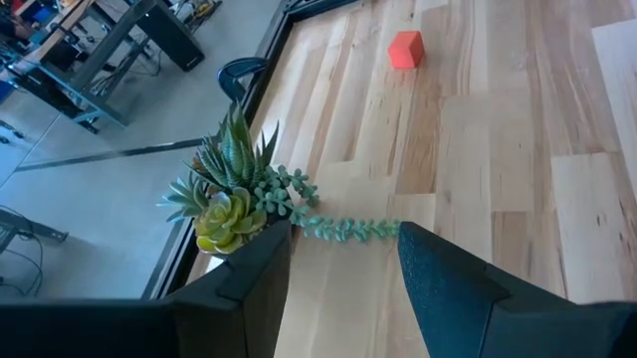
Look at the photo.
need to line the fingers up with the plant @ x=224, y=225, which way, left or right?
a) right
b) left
b

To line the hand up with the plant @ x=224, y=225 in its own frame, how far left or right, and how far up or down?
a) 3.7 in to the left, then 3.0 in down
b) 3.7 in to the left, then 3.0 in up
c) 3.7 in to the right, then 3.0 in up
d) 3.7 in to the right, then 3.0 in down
a

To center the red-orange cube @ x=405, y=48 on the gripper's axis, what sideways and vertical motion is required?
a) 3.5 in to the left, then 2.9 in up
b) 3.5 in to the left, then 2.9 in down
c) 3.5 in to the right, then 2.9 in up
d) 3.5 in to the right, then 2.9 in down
c

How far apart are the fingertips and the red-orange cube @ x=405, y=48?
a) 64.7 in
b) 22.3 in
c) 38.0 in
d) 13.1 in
d

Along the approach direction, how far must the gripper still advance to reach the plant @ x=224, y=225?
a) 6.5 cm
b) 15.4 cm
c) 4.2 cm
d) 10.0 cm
b

